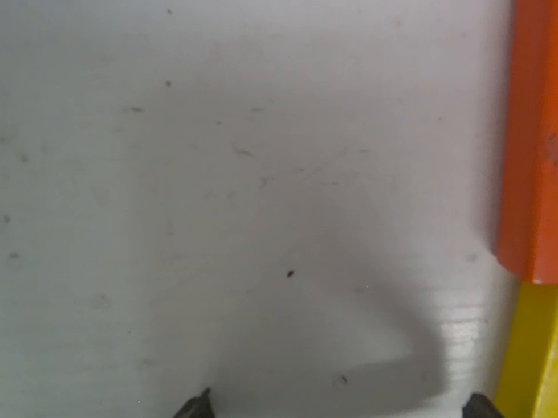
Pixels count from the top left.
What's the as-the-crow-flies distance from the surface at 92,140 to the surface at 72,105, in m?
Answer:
0.007 m.
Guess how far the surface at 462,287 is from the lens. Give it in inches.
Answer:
3.5 in.
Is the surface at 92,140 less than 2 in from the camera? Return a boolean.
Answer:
False
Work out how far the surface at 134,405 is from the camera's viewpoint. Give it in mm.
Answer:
101 mm.
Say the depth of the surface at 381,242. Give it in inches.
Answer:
3.5 in.
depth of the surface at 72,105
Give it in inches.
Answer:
3.3 in.
